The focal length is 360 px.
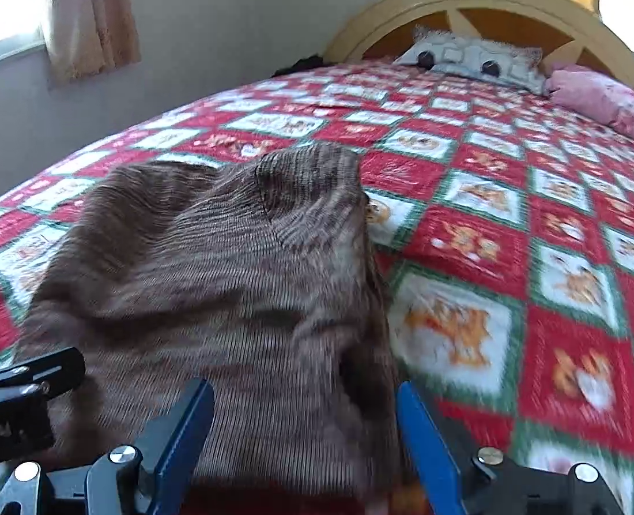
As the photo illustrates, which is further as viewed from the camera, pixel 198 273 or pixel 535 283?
pixel 535 283

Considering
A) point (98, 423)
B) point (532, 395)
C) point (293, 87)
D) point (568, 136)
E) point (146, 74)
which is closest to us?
point (98, 423)

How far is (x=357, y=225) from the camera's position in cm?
19.1

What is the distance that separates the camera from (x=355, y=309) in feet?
0.484

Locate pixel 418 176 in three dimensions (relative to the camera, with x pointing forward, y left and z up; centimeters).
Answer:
(34.3, -10.2, 8.3)

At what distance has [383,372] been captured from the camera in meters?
0.139

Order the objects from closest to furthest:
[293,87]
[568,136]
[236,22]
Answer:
[568,136] → [293,87] → [236,22]

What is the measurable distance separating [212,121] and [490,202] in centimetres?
43.1

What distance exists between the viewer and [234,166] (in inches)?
10.78

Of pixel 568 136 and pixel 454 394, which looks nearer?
pixel 454 394

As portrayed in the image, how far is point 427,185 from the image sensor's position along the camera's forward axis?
1.078 feet

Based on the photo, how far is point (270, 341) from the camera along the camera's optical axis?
0.508 ft

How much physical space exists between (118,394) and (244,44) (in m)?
2.046

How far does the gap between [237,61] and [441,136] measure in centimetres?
167.1

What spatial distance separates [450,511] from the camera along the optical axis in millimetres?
62

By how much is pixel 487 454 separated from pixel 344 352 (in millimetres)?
71

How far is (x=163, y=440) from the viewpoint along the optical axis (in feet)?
0.243

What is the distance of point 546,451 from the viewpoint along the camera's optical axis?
4.61 inches

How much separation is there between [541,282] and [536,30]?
1617 millimetres

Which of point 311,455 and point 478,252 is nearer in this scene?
point 311,455

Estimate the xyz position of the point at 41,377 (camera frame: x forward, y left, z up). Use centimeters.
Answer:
(10.0, 10.6, -4.3)

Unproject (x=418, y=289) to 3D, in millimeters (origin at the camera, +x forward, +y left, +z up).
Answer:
(212, -62, -19)

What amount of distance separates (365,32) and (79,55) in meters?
1.311
